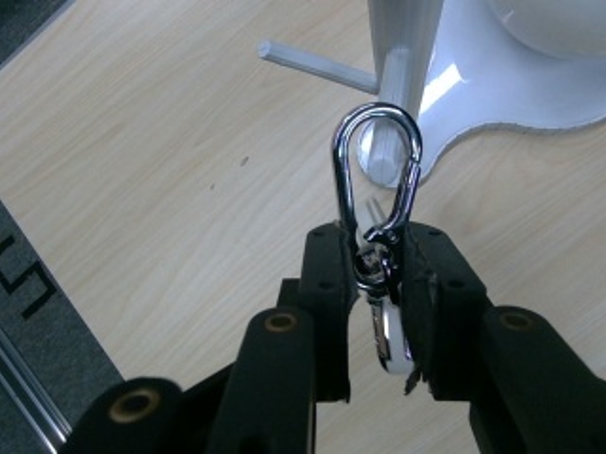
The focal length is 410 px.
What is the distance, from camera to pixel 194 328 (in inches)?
13.43

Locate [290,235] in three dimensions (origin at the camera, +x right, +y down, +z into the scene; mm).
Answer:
(-9, 7, 326)

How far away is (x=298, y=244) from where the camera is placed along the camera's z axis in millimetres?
324

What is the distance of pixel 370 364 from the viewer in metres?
0.309

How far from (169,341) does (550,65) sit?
14.09 inches

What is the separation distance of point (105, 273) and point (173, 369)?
0.328 feet

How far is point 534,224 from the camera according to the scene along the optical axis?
11.21 inches

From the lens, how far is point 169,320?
0.347m

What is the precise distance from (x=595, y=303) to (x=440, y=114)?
0.176m

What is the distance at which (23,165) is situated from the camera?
0.382 m

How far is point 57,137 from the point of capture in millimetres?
375

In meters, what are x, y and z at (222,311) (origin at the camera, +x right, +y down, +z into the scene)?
(-0.063, 0.067, 0.336)

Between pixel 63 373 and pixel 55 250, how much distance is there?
117.1cm

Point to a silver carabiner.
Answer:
[351,159]

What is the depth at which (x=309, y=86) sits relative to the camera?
327mm

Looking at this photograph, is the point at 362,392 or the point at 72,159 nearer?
the point at 362,392

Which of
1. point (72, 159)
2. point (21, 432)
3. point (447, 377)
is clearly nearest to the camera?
point (447, 377)

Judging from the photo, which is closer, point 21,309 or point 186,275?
point 186,275
